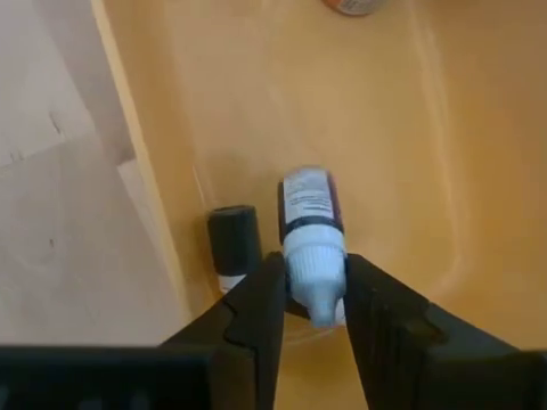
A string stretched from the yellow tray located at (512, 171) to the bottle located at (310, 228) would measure 0.105 metres.
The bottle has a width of 0.017 metres.
